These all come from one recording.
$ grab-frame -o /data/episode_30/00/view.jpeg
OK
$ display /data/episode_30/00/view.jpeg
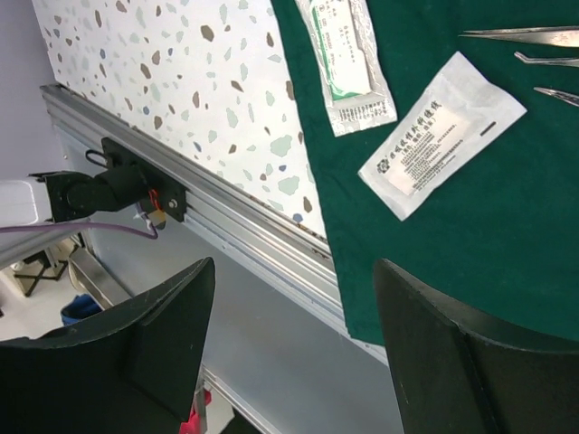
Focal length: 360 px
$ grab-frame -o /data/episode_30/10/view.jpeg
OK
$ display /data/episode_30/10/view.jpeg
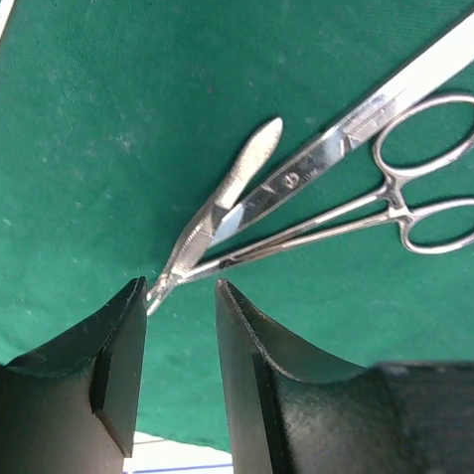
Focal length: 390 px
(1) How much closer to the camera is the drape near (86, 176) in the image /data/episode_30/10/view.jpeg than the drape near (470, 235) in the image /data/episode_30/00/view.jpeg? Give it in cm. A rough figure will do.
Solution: 17
